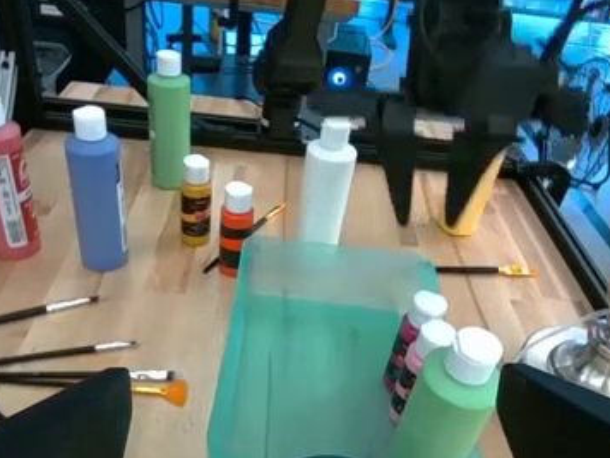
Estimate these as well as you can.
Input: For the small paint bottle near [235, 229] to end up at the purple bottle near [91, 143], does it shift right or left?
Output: left
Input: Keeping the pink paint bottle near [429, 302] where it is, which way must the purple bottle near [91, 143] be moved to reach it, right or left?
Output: right
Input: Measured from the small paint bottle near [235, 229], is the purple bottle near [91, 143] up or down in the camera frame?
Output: up
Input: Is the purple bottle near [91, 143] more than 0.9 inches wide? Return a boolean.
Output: true
